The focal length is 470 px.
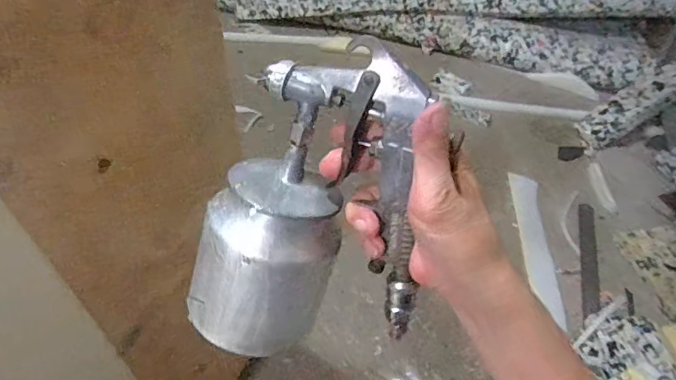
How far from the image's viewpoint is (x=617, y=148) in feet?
4.35

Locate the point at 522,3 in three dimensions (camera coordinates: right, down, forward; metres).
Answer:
(0.652, -0.662, 1.616)

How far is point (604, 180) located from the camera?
4.153 feet

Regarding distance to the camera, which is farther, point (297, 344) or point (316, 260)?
point (297, 344)

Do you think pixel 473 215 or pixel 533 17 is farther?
pixel 533 17

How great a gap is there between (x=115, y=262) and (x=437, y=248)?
12.98 inches

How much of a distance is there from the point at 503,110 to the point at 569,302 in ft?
1.95

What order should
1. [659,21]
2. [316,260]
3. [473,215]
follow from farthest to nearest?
1. [659,21]
2. [316,260]
3. [473,215]

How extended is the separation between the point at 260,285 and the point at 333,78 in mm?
144

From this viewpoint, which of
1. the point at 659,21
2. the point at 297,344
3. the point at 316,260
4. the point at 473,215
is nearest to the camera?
the point at 473,215

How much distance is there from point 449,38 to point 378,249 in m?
1.52

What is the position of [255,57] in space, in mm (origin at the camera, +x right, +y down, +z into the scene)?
(-298, -479, 1667)

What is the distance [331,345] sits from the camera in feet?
3.17

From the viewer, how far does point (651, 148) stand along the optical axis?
4.266 ft

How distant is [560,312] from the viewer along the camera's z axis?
0.99m

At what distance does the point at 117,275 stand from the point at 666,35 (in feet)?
5.68

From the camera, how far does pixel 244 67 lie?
1689 millimetres

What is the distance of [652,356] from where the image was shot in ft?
2.99

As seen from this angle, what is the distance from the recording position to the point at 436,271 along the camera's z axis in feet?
0.99

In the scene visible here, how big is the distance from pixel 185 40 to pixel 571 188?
1.13 m

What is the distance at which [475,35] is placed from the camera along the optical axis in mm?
1631

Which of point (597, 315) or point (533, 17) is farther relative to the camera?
point (533, 17)

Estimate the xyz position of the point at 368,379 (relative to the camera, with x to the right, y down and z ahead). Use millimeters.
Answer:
(59, 363, 941)
